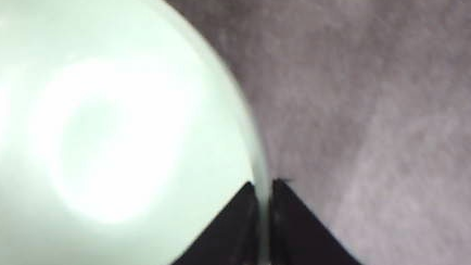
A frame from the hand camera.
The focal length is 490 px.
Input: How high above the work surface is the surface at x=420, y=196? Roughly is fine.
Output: 0 mm
